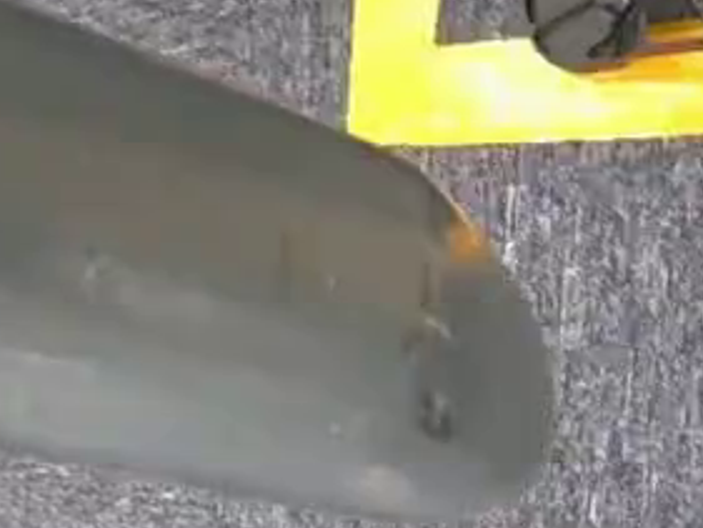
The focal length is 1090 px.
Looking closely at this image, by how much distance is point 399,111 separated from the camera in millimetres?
717

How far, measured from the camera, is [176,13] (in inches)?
32.30

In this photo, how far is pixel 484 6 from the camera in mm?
692

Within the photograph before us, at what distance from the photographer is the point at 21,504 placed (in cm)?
87.9

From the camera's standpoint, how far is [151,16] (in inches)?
32.75

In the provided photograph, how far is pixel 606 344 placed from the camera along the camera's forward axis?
63.4 cm
